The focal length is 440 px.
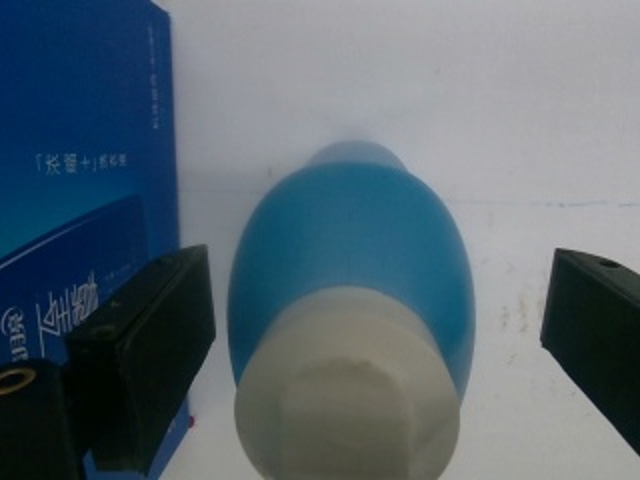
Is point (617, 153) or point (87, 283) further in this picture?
point (617, 153)

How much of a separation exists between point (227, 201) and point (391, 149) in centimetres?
10.0

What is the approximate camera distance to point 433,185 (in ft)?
0.81

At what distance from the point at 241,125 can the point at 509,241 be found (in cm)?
16.9

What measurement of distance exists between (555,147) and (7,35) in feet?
0.81

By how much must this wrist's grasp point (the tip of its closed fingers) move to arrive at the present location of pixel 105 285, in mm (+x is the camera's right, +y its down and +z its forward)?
(-102, 11, 68)

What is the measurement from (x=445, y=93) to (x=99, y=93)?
170 millimetres

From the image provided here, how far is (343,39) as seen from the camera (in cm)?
23.6

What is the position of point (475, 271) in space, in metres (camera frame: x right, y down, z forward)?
(0.092, 0.018, 0.255)

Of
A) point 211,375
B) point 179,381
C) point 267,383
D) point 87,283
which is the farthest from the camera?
point 211,375

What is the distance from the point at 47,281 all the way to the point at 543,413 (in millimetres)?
280

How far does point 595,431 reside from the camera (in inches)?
10.60

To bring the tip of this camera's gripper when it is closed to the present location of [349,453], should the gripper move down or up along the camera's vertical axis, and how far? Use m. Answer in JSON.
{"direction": "down", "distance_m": 0.023}

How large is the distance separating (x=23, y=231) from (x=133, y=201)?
0.07 metres

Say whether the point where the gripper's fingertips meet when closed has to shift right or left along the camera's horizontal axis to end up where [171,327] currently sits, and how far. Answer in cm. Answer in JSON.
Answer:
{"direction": "left", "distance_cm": 4.1}

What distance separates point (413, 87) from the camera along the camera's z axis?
23.8 cm

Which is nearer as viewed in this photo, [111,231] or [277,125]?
[111,231]

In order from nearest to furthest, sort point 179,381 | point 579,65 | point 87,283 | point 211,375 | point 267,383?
point 267,383
point 179,381
point 87,283
point 579,65
point 211,375

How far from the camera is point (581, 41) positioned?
0.745 feet

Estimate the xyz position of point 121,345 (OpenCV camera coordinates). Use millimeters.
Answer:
(-30, 16, 67)

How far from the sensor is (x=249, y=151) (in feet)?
0.82

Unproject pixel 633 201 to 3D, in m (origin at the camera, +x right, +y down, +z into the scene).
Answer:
(0.179, -0.022, 0.241)

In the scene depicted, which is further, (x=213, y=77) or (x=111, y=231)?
(x=213, y=77)

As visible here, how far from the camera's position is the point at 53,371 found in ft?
0.21

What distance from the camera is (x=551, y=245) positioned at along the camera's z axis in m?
0.25

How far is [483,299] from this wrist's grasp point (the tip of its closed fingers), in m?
0.17

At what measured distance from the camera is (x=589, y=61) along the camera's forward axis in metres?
0.23
